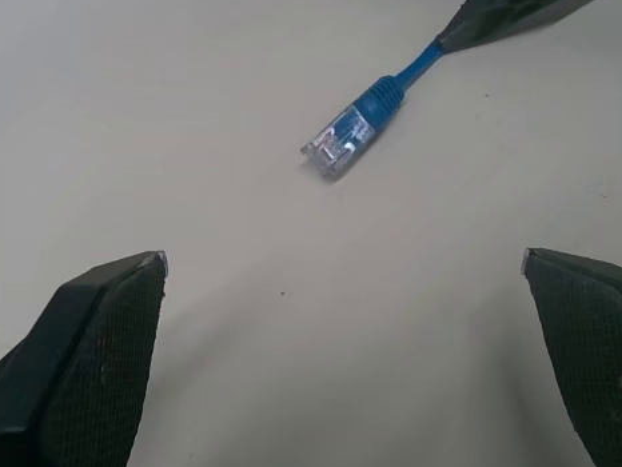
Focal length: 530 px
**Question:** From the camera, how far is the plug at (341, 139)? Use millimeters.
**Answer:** About 156 millimeters from the camera.

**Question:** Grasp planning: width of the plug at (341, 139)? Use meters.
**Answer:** That'd be about 0.012 meters.

